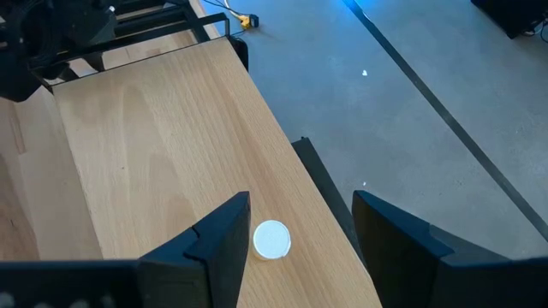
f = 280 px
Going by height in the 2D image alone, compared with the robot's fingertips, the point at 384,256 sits lower.
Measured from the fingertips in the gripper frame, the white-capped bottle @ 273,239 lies 0.015 m left, 0.068 m down and 0.064 m forward.
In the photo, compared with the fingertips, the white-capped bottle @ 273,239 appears lower.
